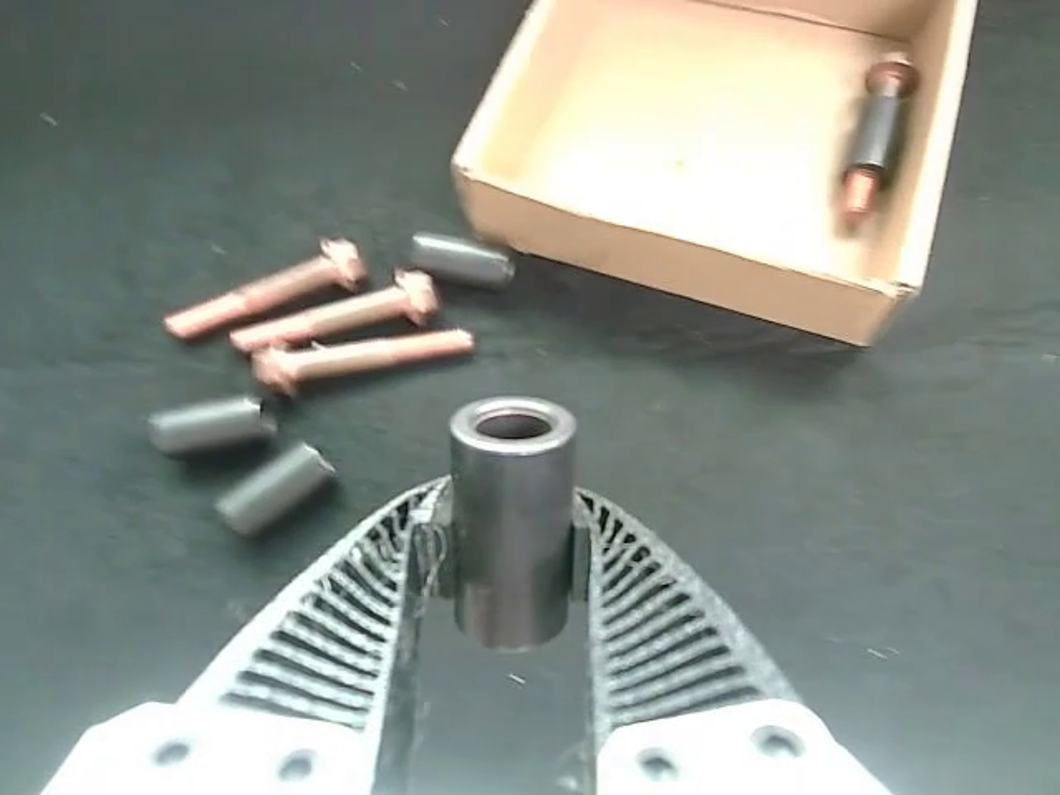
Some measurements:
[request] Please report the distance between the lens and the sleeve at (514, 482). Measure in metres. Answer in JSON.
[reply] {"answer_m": 0.111}
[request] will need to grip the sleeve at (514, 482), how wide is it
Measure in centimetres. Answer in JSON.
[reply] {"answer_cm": 1.9}
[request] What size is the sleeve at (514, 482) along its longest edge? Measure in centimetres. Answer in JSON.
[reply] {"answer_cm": 4.1}
